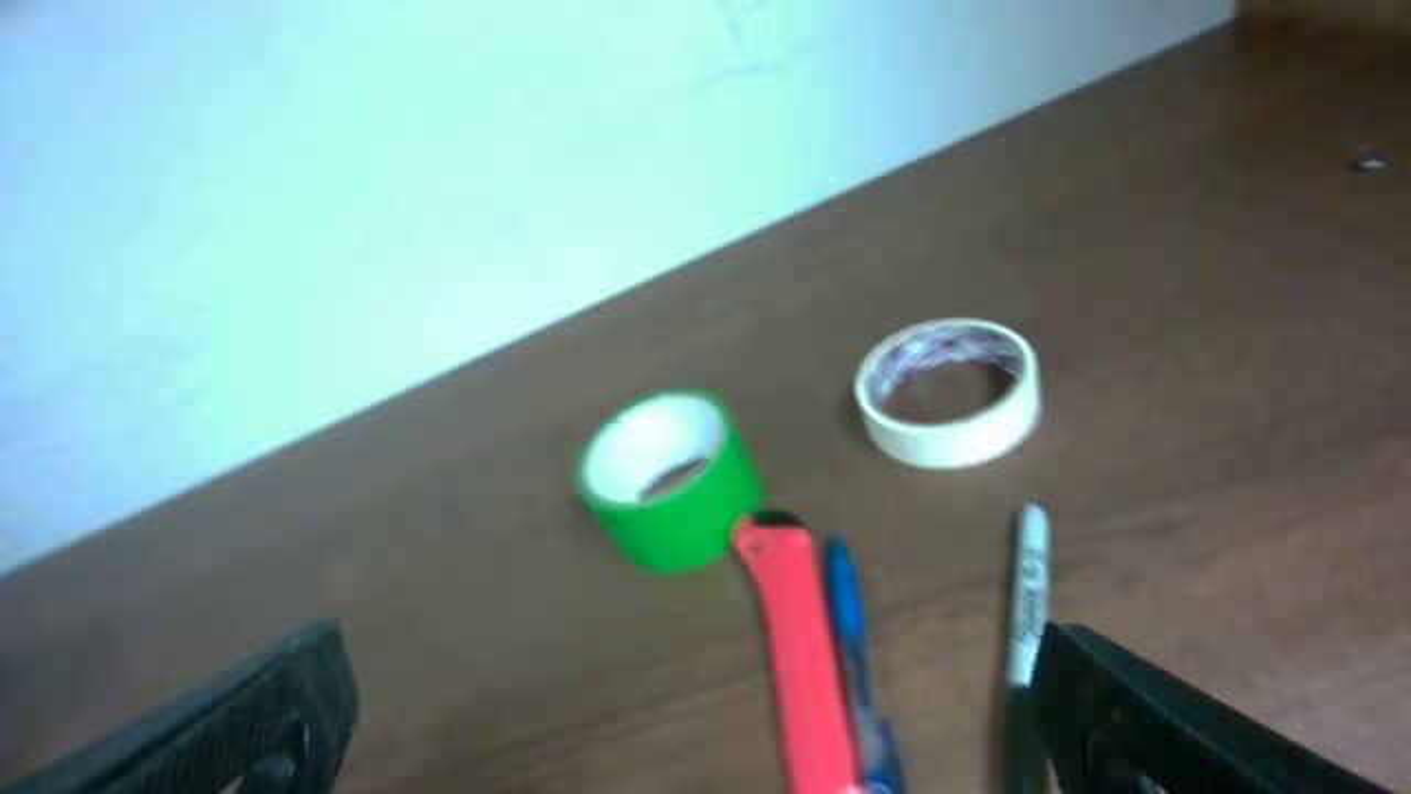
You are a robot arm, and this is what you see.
Prompt: Switching this landscape shot to portrait by rotating it 90 degrees to the left, is the white roll seen at (962, 442) above or below the green tape roll seen at (684, 451)?
Response: Above

Prompt: After rotating the frame by 180°, which direction from the green tape roll seen at (684, 451), right or left, would you look to find the white roll seen at (962, 442)?
Response: Left

